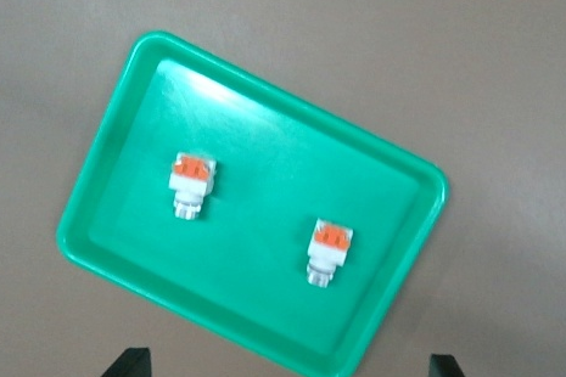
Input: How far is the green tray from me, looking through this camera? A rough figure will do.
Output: 49 centimeters
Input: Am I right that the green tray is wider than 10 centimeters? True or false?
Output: True
